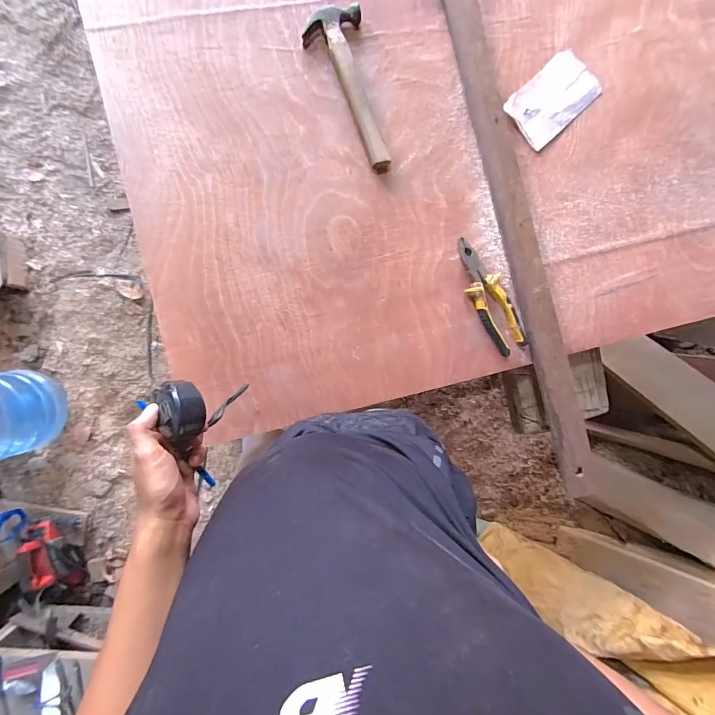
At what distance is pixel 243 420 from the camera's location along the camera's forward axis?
607 mm

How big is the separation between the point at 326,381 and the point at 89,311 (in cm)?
115.5

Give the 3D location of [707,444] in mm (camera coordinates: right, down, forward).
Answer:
(911, 228, 993)

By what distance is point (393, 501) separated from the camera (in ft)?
1.043

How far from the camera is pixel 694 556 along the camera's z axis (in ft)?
3.167

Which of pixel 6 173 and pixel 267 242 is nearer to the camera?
pixel 267 242

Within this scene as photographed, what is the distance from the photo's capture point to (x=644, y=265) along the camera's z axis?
66.0 centimetres

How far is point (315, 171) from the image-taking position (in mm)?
619

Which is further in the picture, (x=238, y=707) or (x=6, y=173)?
(x=6, y=173)

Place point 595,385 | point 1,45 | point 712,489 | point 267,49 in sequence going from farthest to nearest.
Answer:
point 1,45 → point 712,489 → point 595,385 → point 267,49

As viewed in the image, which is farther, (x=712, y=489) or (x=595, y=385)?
(x=712, y=489)

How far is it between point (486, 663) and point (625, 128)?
32.64 inches

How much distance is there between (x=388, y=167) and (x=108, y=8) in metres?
0.491

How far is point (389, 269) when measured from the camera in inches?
24.64

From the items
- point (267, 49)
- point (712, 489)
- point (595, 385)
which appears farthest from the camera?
point (712, 489)

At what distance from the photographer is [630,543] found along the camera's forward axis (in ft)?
3.560

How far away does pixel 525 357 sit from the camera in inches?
25.28

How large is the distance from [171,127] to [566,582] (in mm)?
1421

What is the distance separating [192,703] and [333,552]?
0.100 m

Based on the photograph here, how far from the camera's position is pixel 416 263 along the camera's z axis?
0.629 meters

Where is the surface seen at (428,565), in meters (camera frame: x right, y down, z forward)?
(0.046, 0.135, 0.247)

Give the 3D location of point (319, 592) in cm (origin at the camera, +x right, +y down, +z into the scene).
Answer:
(-2.3, 13.9, 22.5)

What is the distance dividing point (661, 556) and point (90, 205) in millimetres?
2055
